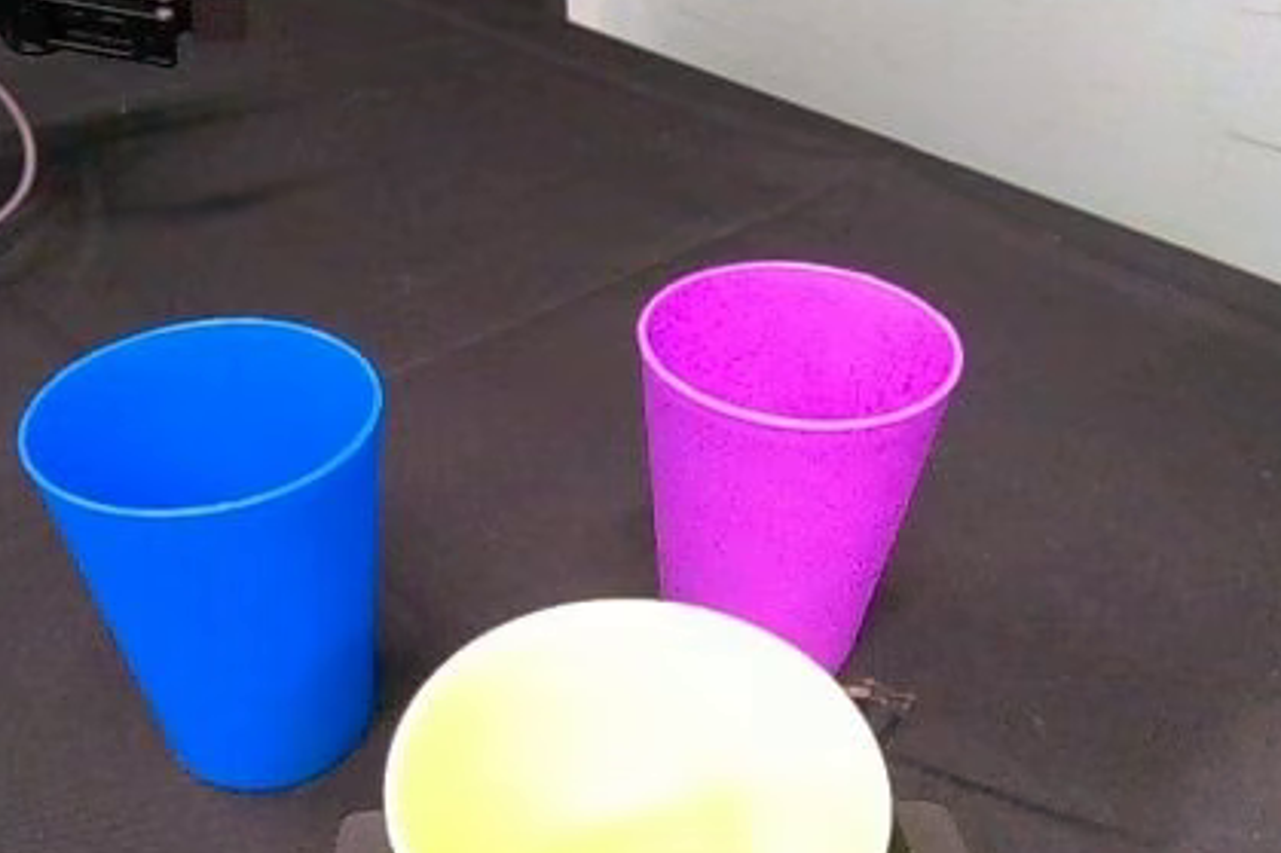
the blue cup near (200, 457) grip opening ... 0.055 m.
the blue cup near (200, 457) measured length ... 0.092 m.
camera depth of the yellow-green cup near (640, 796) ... 0.190 m.
